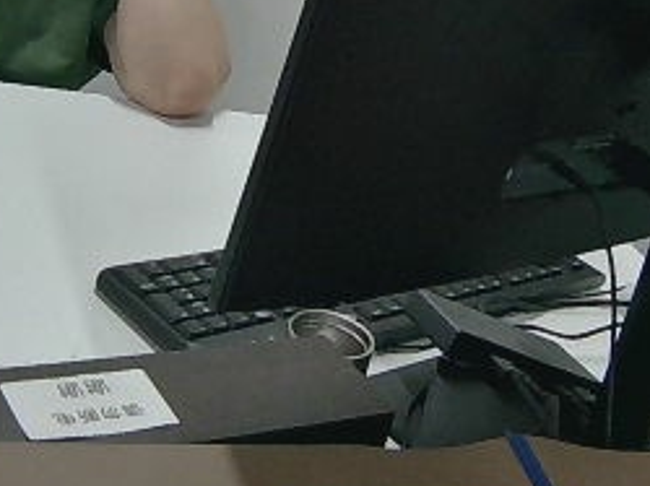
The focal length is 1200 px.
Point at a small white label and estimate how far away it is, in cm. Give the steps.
Position in the image: (89, 404)
Edges: (14, 412), (161, 398)
Size in pixels = sqrt((161 - 14)^2 + (412 - 398)^2) = 148 px
True size ≈ 7.6 cm
Depth = focal length * true size / size in pixels = 1200 * 7.6 / 148 = 61.6 cm
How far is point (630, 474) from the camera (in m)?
0.604
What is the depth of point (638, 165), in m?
0.760
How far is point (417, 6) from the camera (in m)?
0.567
